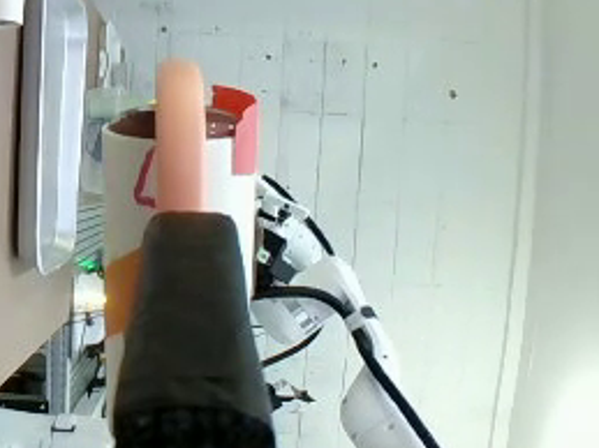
### i need the depth for the spot at pixel <408, 329>
Options: 12.28 meters | 4.06 meters | 2.34 meters | 7.06 meters
4.06 meters

### Between the spot at pixel <491, 112> and the spot at pixel <597, 51>, which is further from where the shot was taken?
Options: the spot at pixel <491, 112> | the spot at pixel <597, 51>
the spot at pixel <491, 112>

### From the camera, how far is the spot at pixel <271, 63>?
Options: 6.34 meters | 4.03 meters
4.03 meters

### Find the depth of the spot at pixel <459, 414>.
Options: 4.06 meters | 7.87 meters | 15.27 meters | 2.09 meters
4.06 meters

### I'd like the distance from the camera to the spot at pixel <424, 248>.
Options: 2.65 meters | 4.07 meters
4.07 meters

